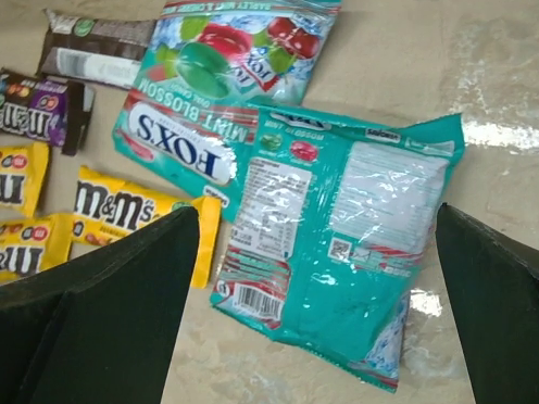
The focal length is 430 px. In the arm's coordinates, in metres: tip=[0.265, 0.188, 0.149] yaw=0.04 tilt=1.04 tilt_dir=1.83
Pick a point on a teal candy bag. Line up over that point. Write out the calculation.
Teal candy bag: at (343, 193)
Spot straight below the gripper: (379, 217)
Gap right in the picture ≈ -0.020 m
Gap up in the picture ≈ 0.014 m
Picture right, in the arm's axes = (cos(yaw), sin(yaw)) = (cos(0.04), sin(0.04)) = (0.999, 0.040)
Picture up, in the arm's axes = (-sin(yaw), cos(yaw)) = (-0.040, 0.999)
Move = gap right · picture right + gap up · picture up = -0.020 · (0.999, 0.040) + 0.014 · (-0.040, 0.999) = (-0.021, 0.013) m
New position = tip + move = (0.265, 0.188) + (-0.021, 0.013) = (0.244, 0.201) m
Distance to move = √((-0.021)² + 0.013²) = 0.025 m
Lined up to begin with (within 0.02 m)? 0.025 ≥ 0.02, so no
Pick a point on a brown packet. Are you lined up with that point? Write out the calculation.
Brown packet: at (85, 49)
Spot straight below the gripper: (379, 217)
Gap right in the picture ≈ -0.239 m
Gap up in the picture ≈ 0.134 m
Picture right, in the arm's axes = (cos(yaw), sin(yaw)) = (cos(0.04), sin(0.04)) = (0.999, 0.040)
Picture up, in the arm's axes = (-sin(yaw), cos(yaw)) = (-0.040, 0.999)
Move = gap right · picture right + gap up · picture up = -0.239 · (0.999, 0.040) + 0.134 · (-0.040, 0.999) = (-0.244, 0.124) m
New position = tip + move = (0.265, 0.188) + (-0.244, 0.124) = (0.021, 0.312) m
Distance to move = √((-0.244)² + 0.124²) = 0.274 m
Lined up (within 0.02 m)? 0.274 ≥ 0.02, so no
